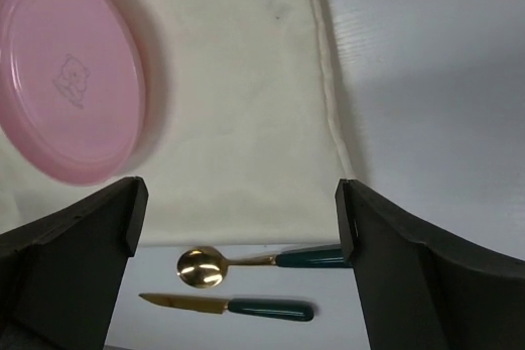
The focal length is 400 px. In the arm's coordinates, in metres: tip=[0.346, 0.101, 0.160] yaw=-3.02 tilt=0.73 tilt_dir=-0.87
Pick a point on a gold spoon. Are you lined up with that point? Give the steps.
Gold spoon: pixel (227, 264)
Going straight down, the gripper lands at: (338, 115)
Offset right in the image ≈ -0.094 m
Offset up in the image ≈ -0.147 m
Image right, in the arm's axes = (cos(yaw), sin(yaw)) = (cos(-3.02), sin(-3.02)) = (-0.993, -0.121)
Image up, in the arm's axes = (-sin(yaw), cos(yaw)) = (0.121, -0.993)
Move = offset right × image right + offset up × image up = -0.094 × (-0.993, -0.121) + (-0.147) × (0.121, -0.993) = (0.076, 0.157) m
Target = tip + move = (0.346, 0.101) + (0.076, 0.157) = (0.422, 0.258) m
Length of the move = √(0.076² + 0.157²) = 0.174 m
Lined up (within 0.02 m)? 0.174 ≥ 0.02, so no
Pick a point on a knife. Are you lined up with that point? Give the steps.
Knife: pixel (231, 307)
Going straight down, the gripper lands at: (338, 115)
Offset right in the image ≈ -0.088 m
Offset up in the image ≈ -0.187 m
Image right, in the arm's axes = (cos(yaw), sin(yaw)) = (cos(-3.02), sin(-3.02)) = (-0.993, -0.121)
Image up, in the arm's axes = (-sin(yaw), cos(yaw)) = (0.121, -0.993)
Move = offset right × image right + offset up × image up = -0.088 × (-0.993, -0.121) + (-0.187) × (0.121, -0.993) = (0.065, 0.196) m
Target = tip + move = (0.346, 0.101) + (0.065, 0.196) = (0.411, 0.297) m
Length of the move = √(0.065² + 0.196²) = 0.206 m
Lined up (within 0.02 m)? 0.206 ≥ 0.02, so no
